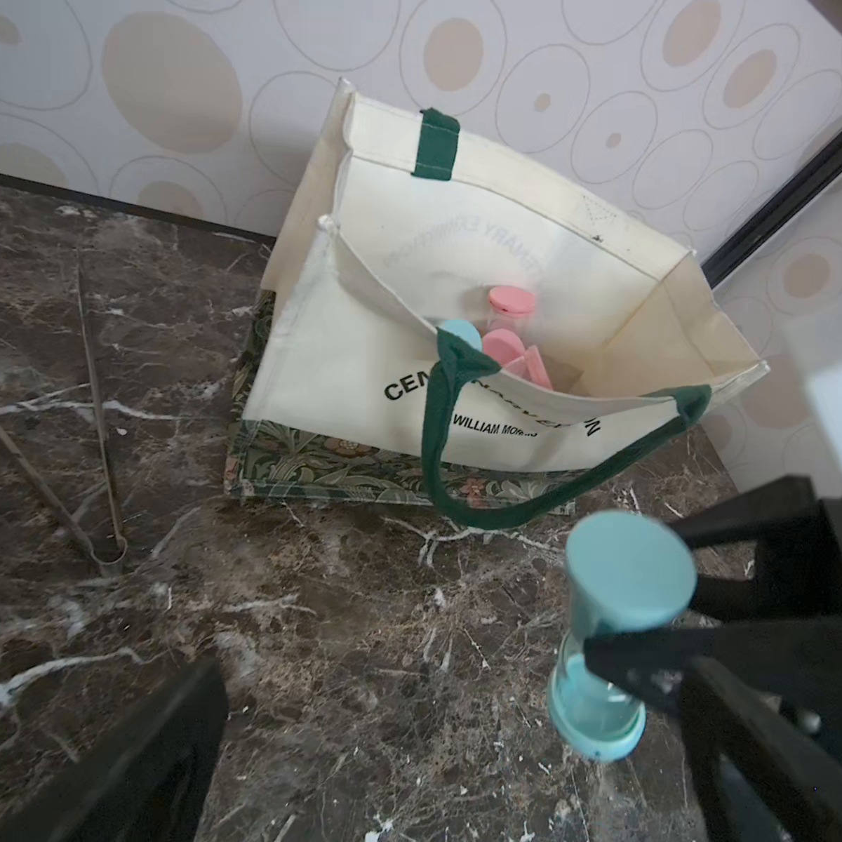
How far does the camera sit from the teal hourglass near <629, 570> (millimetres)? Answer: 164
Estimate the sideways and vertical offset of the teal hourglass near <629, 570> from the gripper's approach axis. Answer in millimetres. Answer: right by 62, down by 30
